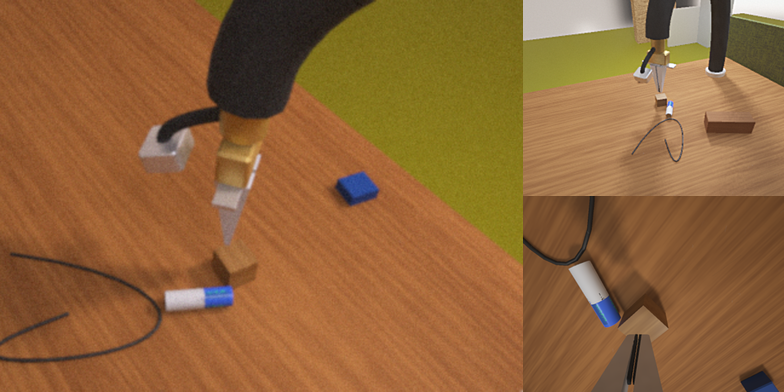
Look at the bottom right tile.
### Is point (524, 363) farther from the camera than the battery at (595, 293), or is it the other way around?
point (524, 363)

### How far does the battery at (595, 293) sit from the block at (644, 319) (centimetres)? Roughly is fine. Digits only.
5

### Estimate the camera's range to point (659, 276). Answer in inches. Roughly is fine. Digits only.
6

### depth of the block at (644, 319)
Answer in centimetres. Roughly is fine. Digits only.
13

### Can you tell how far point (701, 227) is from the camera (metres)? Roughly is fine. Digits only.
0.13

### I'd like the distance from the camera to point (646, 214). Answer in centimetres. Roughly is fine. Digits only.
12

